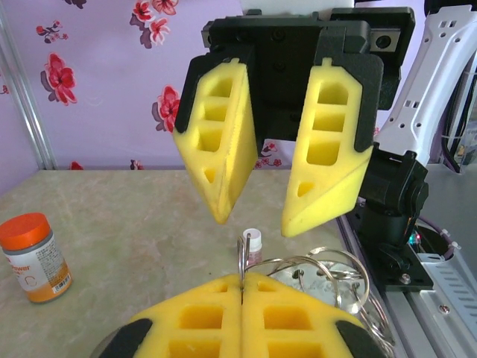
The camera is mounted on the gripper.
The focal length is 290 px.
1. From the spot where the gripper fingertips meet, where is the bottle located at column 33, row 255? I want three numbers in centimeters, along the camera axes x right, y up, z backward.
(-24.4, -6.1, -24.9)
